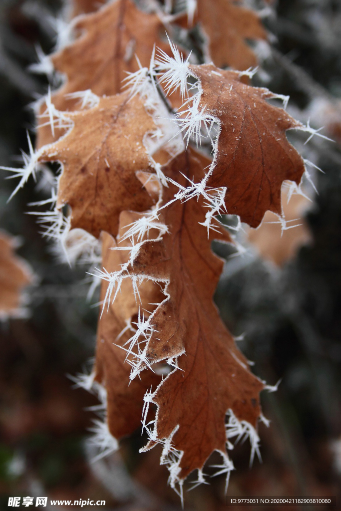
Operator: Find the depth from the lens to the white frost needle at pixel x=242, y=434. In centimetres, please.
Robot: The white frost needle at pixel x=242, y=434 sits about 14.0 cm away.
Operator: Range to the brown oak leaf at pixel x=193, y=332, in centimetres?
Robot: Depth: 12.0 cm.
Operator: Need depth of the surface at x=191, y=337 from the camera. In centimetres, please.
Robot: Roughly 11.9 cm.
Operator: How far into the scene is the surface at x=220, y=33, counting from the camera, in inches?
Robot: I'd say 6.8 in.
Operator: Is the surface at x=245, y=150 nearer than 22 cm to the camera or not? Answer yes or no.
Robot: yes
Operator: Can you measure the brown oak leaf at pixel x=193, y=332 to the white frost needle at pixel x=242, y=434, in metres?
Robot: Estimated: 0.041 m.
